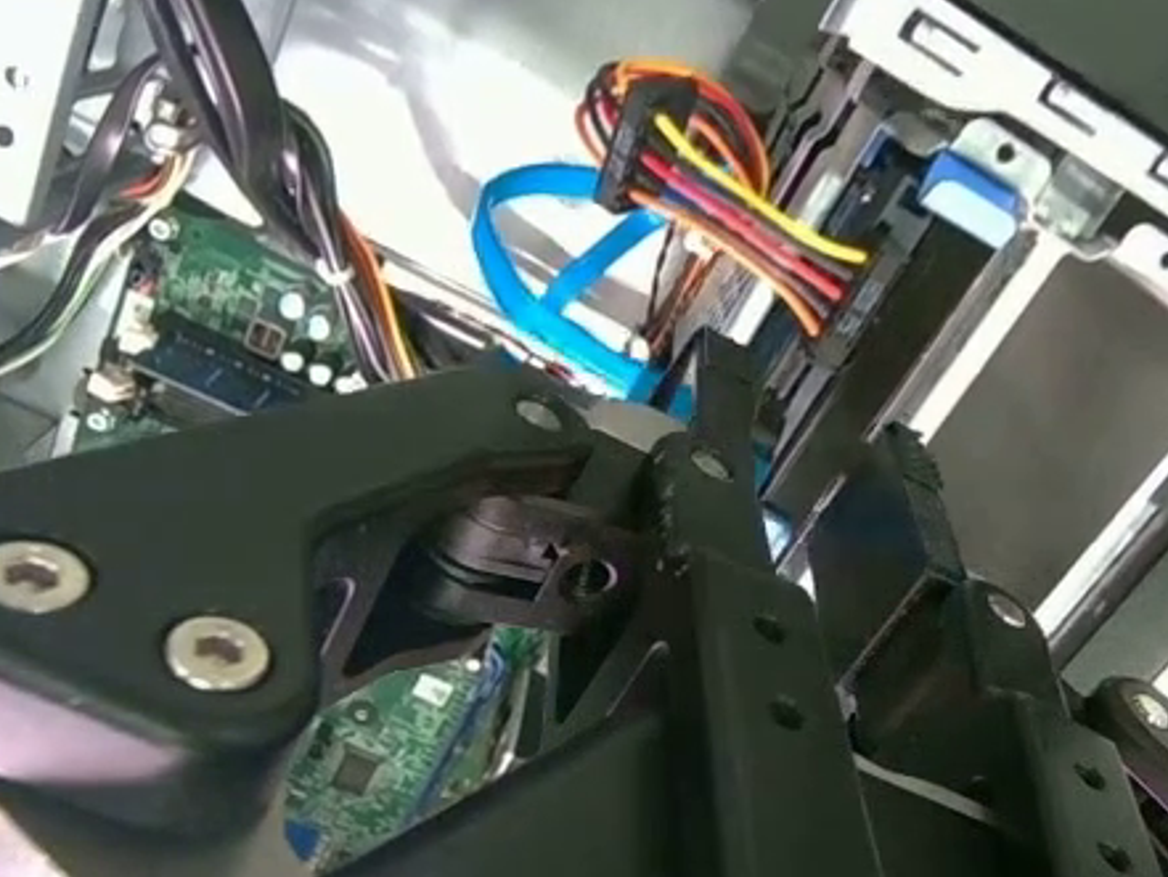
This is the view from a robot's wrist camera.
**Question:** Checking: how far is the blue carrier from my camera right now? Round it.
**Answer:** 17 centimetres

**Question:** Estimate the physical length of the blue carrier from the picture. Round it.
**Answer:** 2 centimetres

